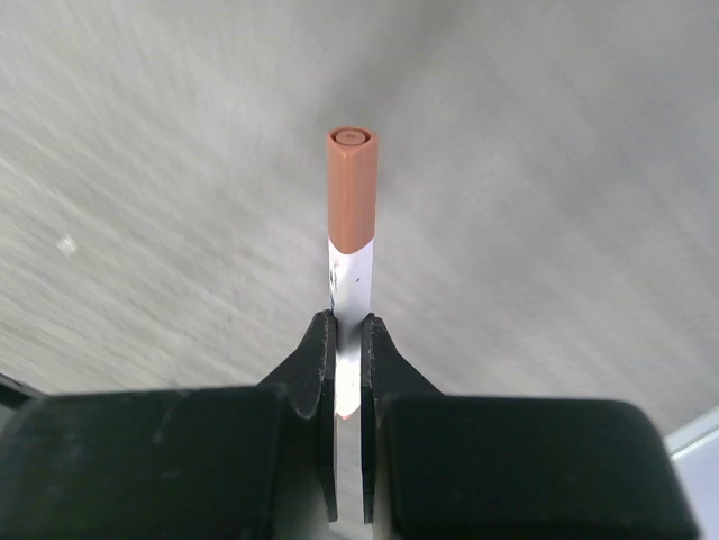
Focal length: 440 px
Give me the range from the camera to the surface at (627, 241). Measure in mm. Answer: 224 millimetres
In this picture, how far from the camera is the surface at (287, 300)? Measure in mm. Answer: 230 millimetres
How much farther from the viewer is the surface at (484, 362) than the surface at (282, 135)? Measure in mm. Answer: 68 millimetres
Estimate the camera's range to the surface at (381, 163). Measure in mm. Answer: 197 millimetres
